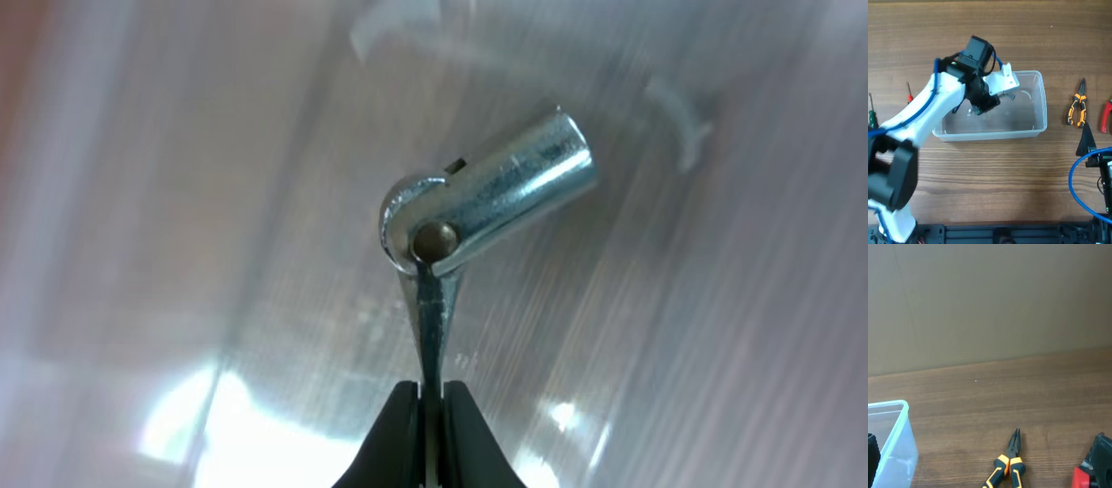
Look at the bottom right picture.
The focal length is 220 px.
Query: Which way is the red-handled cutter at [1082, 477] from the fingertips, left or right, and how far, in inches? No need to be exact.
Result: Right 5 in.
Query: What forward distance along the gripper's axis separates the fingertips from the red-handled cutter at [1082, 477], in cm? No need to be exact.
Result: 11 cm.
